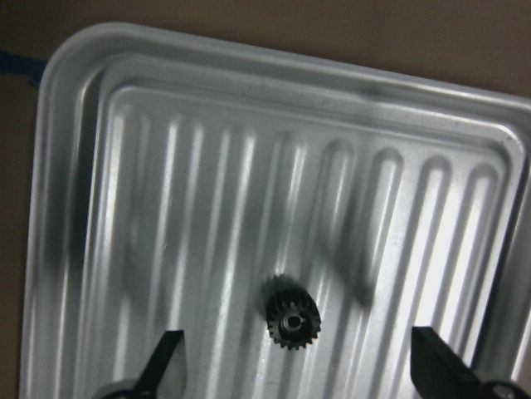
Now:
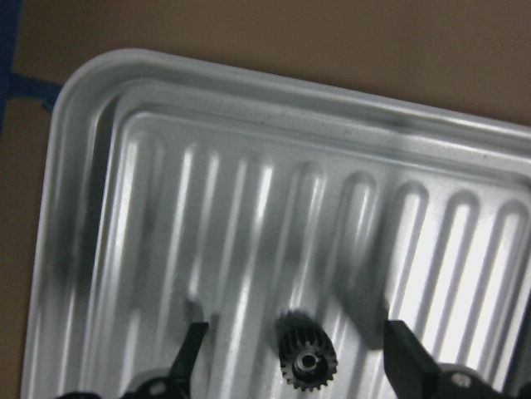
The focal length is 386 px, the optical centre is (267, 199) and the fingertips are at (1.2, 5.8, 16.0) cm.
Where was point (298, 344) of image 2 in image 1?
[283, 305]
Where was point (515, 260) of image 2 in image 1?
[486, 221]
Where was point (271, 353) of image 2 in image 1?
[259, 316]
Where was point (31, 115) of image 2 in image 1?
[18, 92]
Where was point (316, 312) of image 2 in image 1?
[300, 276]
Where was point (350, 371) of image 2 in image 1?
[334, 331]
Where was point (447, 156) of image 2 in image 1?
[420, 123]
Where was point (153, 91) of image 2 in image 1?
[136, 65]
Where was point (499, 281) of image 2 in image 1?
[472, 241]
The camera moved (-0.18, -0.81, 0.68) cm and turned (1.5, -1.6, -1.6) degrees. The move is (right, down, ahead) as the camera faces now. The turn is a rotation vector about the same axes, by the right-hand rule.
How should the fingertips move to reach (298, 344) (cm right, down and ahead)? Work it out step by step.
In image 1: (283, 305)
Lens distortion: small
With the camera's turn undone = (283, 305) rotated by (-1.5, 1.6, 1.6) degrees = (291, 317)
Shift in y = 317 - 344 = -27 px
Pixels from centre = 317 - 199 = 118 px
Depth = (focal length · move down - pixels from centre · move ahead) / shift = (386 · (-0.81) - 118 · 0.68) / (-27) = (-312.66 - 80.24) / (-27) = -392.9 / (-27) = 14.6 cm
Right of the camera = (x - centre x) · depth / focal length = (298 - 267) · 14.6 / 386 = 1.2 cm
Down from the camera = (y - centre y) · depth / focal length = (344 - 199) · 14.6 / 386 = 5.5 cm
Offset = (right, down, depth) - fingertips = (1.2, 5.5, 14.6) - (1.2, 5.8, 16.0) = (0.0, -0.3, -1.4) cm
Between the fingers? yes
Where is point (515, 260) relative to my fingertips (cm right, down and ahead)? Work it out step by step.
In image 1: (486, 221)
Lens distortion: small
With the camera's turn undone = (486, 221) rotated by (-1.5, 1.6, 1.6) degrees = (500, 238)
Shift in y = 238 - 260 = -22 px
Pixels from centre = 238 - 199 = 39 px
Depth = (focal length · move down - pixels from centre · move ahead) / shift = (386 · (-0.81) - 39 · 0.68) / (-22) = (-312.66 - 26.52) / (-22) = -339.18 / (-22) = 15.4 cm
Right of the camera = (x - centre x) · depth / focal length = (515 - 267) · 15.4 / 386 = 9.9 cm
Down from the camera = (y - centre y) · depth / focal length = (260 - 199) · 15.4 / 386 = 2.4 cm
Offset = (right, down, depth) - fingertips = (9.9, 2.4, 15.4) - (1.2, 5.8, 16.0) = (8.7, -3.4, -0.6) cm
Between the fingers? no
